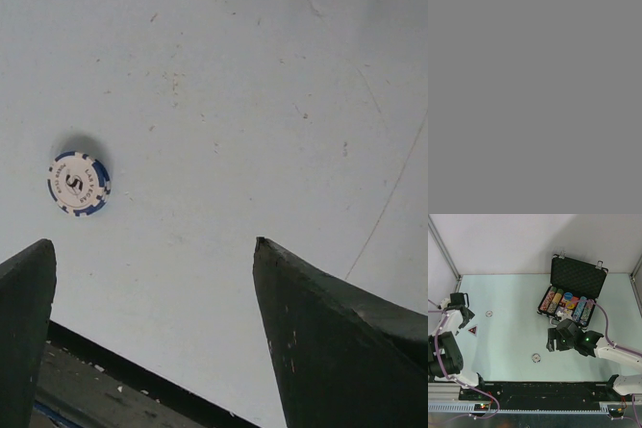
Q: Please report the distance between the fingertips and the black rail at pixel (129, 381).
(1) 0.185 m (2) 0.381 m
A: (1)
